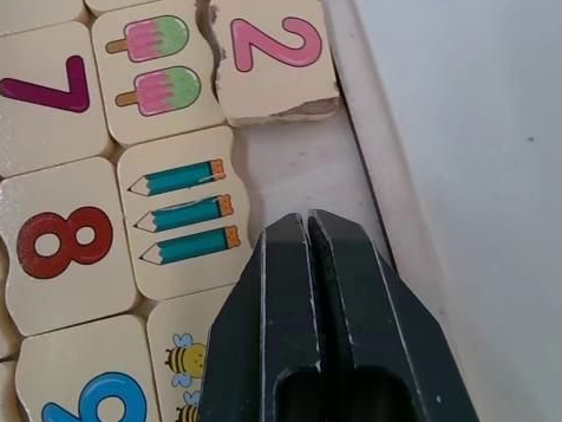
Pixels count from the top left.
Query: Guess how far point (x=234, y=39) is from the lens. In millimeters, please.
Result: Around 109 millimeters.
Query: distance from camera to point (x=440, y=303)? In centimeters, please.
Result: Around 10.5 centimeters.
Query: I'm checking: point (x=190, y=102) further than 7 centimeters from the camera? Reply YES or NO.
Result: YES.
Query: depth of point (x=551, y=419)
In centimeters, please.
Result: Around 10.2 centimeters.
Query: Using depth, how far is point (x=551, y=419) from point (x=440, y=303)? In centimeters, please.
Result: Around 3.3 centimeters.
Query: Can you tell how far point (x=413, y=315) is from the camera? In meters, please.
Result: Around 0.070 meters.
